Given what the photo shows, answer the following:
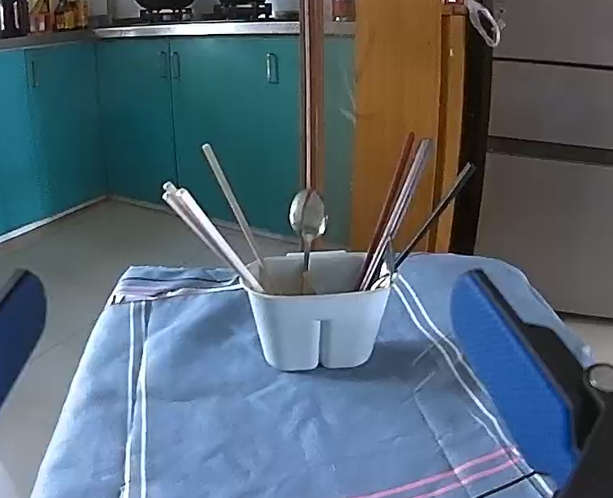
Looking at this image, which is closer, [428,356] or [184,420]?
[184,420]

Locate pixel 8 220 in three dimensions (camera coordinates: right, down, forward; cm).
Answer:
(-115.0, -6.2, 169.4)

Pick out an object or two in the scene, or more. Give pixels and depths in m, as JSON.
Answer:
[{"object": "white plastic divided utensil holder", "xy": [319, 318], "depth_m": 0.453}, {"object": "blue striped cloth", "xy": [286, 466], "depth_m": 0.383}, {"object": "steel spoon", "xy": [308, 221], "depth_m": 0.494}]

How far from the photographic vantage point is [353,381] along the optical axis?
1.573 feet

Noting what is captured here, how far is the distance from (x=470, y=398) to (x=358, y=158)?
771mm

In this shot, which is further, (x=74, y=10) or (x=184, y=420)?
(x=74, y=10)

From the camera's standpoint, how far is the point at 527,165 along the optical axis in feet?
3.944

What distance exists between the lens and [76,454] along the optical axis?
1.205 feet

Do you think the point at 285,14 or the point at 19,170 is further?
the point at 285,14

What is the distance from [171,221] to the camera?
1.989 metres

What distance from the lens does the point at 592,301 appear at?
1270 mm

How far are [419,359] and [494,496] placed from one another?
186mm

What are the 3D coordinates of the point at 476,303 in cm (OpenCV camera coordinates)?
(4.2, 1.5, 11.9)

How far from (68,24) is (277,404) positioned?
7.507 ft

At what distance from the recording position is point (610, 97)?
1043 millimetres

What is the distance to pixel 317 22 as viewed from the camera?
2.743ft

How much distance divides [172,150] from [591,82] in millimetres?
1522

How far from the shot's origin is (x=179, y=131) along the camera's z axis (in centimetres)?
185.2
